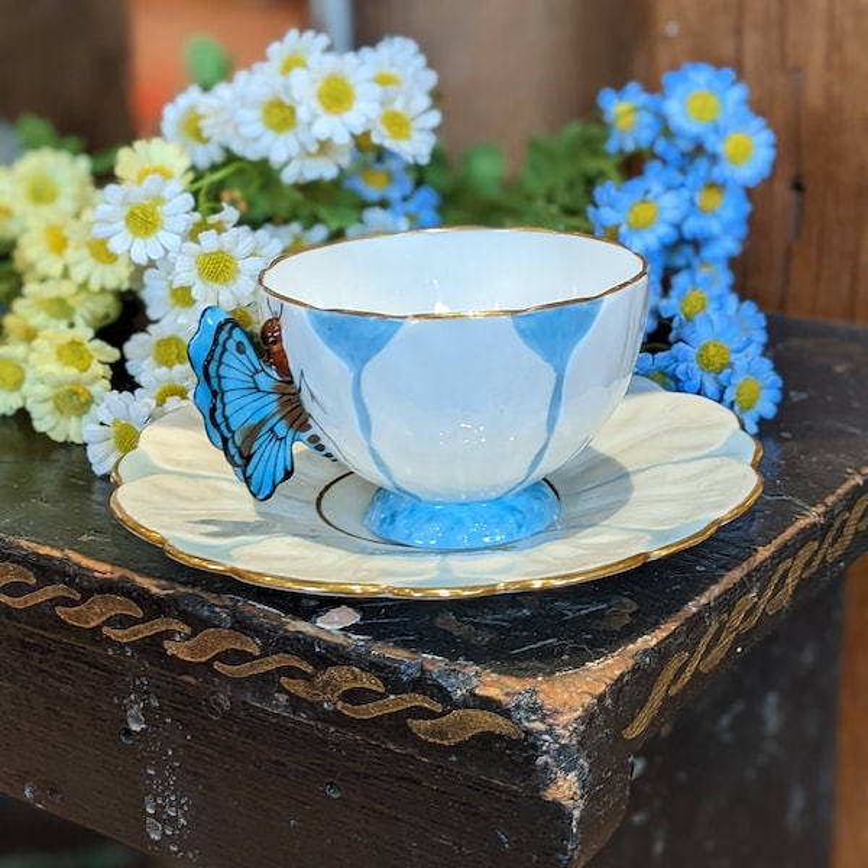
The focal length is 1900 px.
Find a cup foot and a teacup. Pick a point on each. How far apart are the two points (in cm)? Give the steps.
Cup foot: pixel (462, 518), depth ≈ 40.7 cm
Teacup: pixel (433, 371), depth ≈ 38.0 cm
Offset across the image ≈ 3.1 cm
Depth offset = 40.7 − 38.0 = 2.7 cm
Straight-line distance = √(offset across the image² + depth offset²) = √(3.1² + 2.7²) = 4.1 cm
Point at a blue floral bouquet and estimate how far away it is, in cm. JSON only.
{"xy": [693, 232], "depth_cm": 54.7}
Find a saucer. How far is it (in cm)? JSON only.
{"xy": [332, 540], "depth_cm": 40.1}
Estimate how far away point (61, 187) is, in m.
0.58
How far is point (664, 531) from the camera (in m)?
0.39
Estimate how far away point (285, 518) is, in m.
0.41
